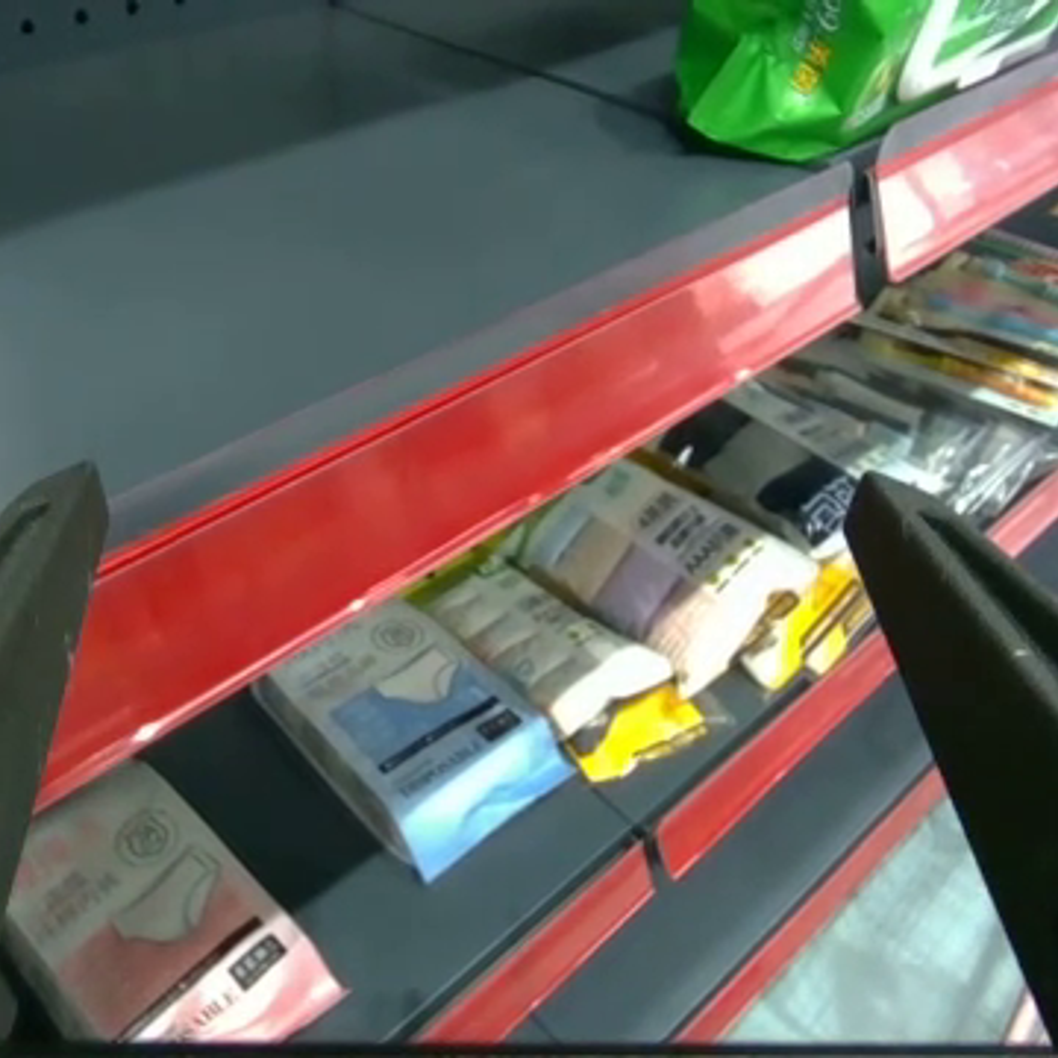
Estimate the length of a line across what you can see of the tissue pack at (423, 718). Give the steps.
Real size ≈ 12.7 cm
Opposite edges: (339, 790), (485, 667)
Size in pixels = √((485 − 339)² + (790 − 667)²) = 191 px
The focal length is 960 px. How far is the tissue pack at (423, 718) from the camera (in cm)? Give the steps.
Distance from the camera = focal length × real size / size in pixels = 960 × 12.7 / 191 = 63.8 cm
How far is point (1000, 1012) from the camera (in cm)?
103.3
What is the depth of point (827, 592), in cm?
68.5
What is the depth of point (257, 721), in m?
0.672
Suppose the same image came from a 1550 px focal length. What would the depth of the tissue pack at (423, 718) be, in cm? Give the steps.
Distance from the camera = focal length × real size / size in pixels = 1550 × 12.7 / 191 = 103.1 cm
